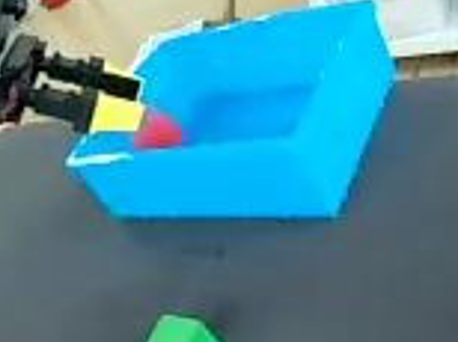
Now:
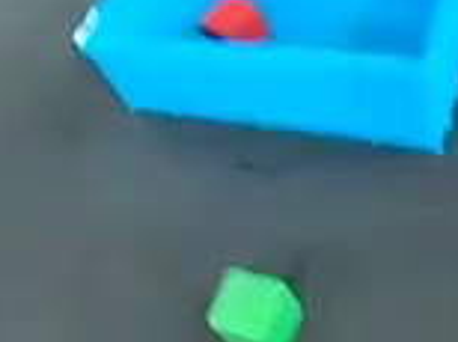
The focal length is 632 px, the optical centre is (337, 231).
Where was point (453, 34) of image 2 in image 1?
[338, 111]
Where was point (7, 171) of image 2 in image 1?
[22, 271]
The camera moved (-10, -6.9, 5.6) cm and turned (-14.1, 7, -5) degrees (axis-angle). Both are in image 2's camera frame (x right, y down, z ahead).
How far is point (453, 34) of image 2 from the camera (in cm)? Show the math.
Same point in image 1: (338, 111)
Lens distortion: too large to triangulate
Depth ≈ 31.2 cm
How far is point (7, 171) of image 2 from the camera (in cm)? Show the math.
Same point in image 1: (22, 271)
Lens distortion: too large to triangulate
Depth ≈ 41.1 cm
